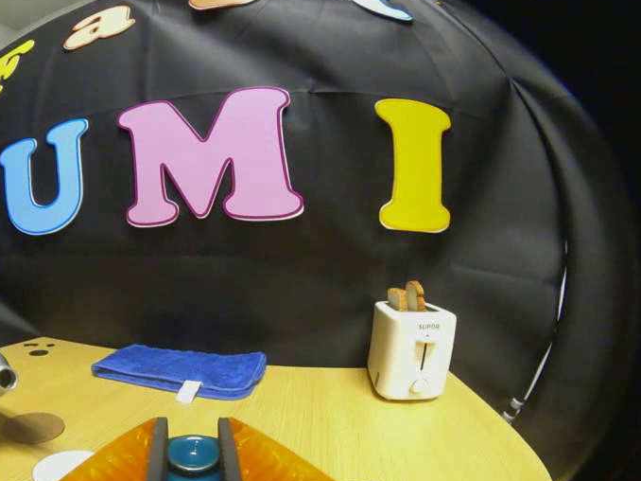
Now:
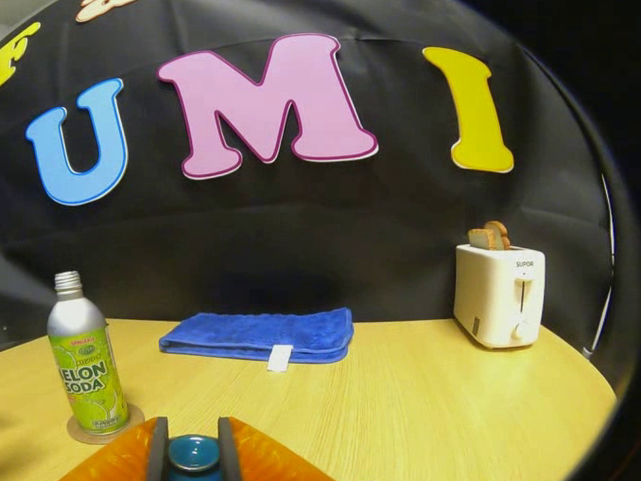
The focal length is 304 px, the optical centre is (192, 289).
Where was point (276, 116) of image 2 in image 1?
[214, 174]
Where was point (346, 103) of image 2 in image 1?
[281, 163]
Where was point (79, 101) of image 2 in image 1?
[48, 137]
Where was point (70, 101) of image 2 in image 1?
[41, 135]
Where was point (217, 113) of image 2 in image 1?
[163, 166]
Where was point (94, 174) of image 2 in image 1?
[52, 209]
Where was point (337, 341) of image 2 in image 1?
[243, 382]
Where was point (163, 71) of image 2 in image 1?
[123, 118]
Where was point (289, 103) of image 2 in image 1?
[228, 161]
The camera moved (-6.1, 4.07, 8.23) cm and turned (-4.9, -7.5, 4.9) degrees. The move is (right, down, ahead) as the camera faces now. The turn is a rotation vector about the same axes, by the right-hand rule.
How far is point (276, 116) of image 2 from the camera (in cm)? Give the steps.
Match in image 1: (214, 174)
Lens distortion: too large to triangulate
Depth ≈ 46.8 cm
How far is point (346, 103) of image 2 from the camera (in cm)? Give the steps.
Match in image 1: (281, 163)
Lens distortion: too large to triangulate
Depth ≈ 39.5 cm
